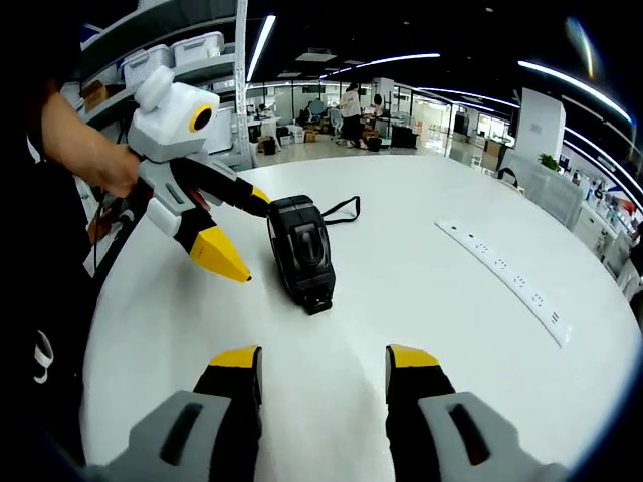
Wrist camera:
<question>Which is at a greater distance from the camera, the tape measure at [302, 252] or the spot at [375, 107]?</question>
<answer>The spot at [375, 107].</answer>
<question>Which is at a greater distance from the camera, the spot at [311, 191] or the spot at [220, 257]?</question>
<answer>The spot at [311, 191].</answer>
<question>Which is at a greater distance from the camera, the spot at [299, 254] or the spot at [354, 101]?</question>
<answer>The spot at [354, 101].</answer>
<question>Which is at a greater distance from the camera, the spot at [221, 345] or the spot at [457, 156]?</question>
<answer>The spot at [457, 156].</answer>
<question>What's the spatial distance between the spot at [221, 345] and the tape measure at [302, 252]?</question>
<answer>Roughly 0.112m.</answer>
